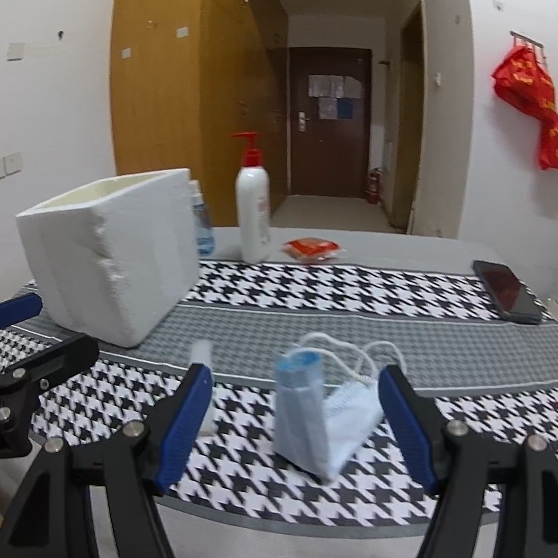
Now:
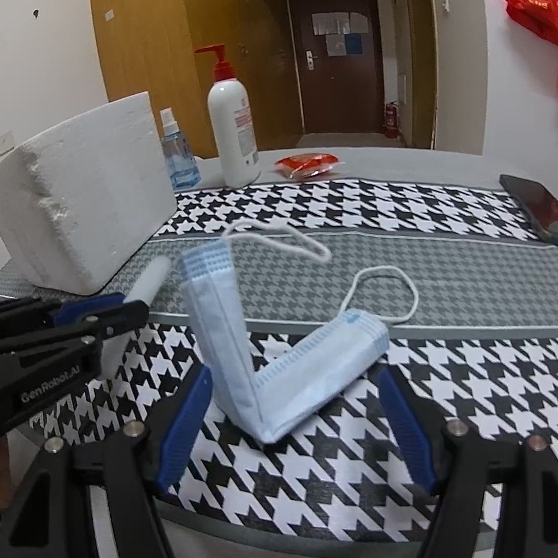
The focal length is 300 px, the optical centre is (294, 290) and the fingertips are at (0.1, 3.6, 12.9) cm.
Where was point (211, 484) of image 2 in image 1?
[235, 490]
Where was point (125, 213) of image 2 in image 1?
[165, 278]
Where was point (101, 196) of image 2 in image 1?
[148, 262]
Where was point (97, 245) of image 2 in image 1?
[143, 306]
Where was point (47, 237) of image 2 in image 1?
[99, 292]
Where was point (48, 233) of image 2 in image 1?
[102, 289]
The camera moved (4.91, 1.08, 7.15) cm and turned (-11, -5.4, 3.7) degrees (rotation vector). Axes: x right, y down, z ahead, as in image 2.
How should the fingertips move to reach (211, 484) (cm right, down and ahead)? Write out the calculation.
Match in image 1: (235, 490)
Lens distortion: too large to triangulate
Estimated depth ≈ 12.0 cm
Right of the camera ≈ -4.1 cm
Down from the camera ≈ 9.5 cm
Offset = (right, down, depth) - fingertips = (-4.1, 9.5, 12.0) - (0.1, 3.6, 12.9) = (-4.2, 5.9, -0.9) cm
If I closed now, would that point be between the fingertips? no
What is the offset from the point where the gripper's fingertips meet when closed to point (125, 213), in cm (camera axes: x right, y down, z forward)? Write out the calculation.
Match in image 1: (165, 278)
Lens distortion: too large to triangulate
Estimated depth ≈ 26.6 cm
Right of the camera ≈ -17.4 cm
Down from the camera ≈ -8.0 cm
Offset = (right, down, depth) - fingertips = (-17.4, -8.0, 26.6) - (0.1, 3.6, 12.9) = (-17.5, -11.6, 13.7) cm
If I closed now, would that point be between the fingertips? no
